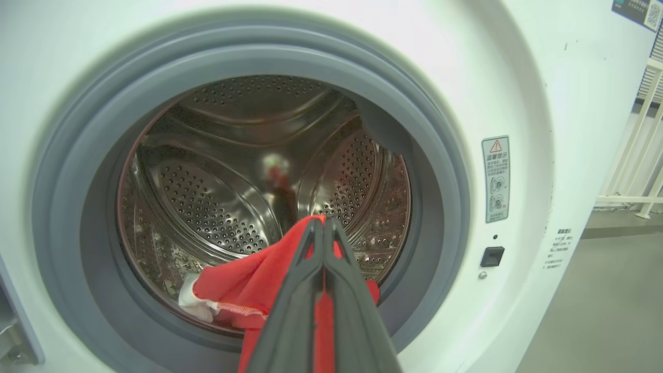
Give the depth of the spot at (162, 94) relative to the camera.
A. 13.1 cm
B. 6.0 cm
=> A
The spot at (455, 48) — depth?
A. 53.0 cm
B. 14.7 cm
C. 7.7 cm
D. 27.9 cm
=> B
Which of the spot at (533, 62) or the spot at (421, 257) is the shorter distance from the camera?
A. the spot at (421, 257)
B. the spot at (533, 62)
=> B
